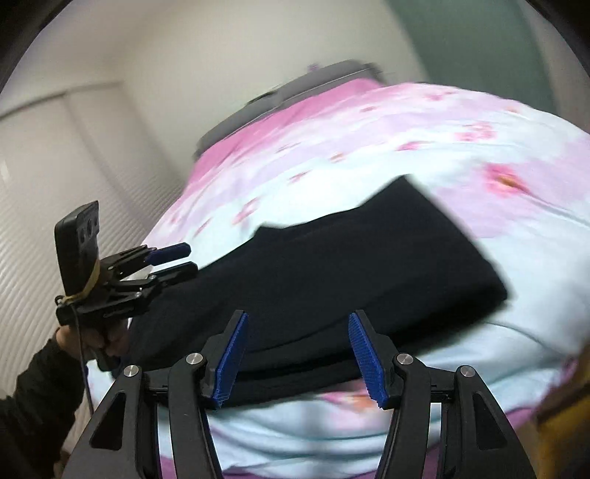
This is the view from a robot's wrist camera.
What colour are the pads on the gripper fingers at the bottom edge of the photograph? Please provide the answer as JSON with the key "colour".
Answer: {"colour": "blue"}
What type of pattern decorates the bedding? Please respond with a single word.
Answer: Floral
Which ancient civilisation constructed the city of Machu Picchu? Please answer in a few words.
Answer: The Inca civilisation
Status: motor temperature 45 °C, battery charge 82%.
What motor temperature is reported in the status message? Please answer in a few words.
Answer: 45 °C
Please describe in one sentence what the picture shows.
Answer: A black garment lies on a bed with floral bedding, while a hand on the left holds a black gripper device and the fingers of another gripper appear in the foreground.
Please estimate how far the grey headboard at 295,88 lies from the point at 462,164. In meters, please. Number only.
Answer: 1.959
